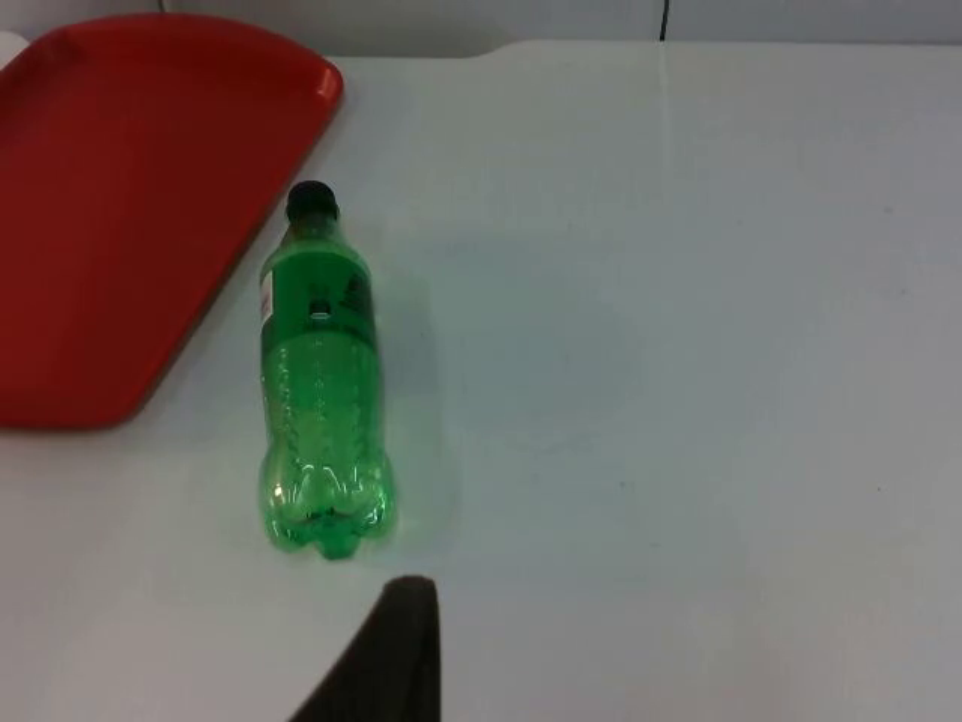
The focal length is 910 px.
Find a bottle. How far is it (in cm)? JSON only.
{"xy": [325, 470], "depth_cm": 42.1}
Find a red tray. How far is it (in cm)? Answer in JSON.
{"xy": [158, 131], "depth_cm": 65.6}
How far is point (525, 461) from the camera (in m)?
0.470
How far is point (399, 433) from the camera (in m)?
0.483
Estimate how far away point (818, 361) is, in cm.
50.7
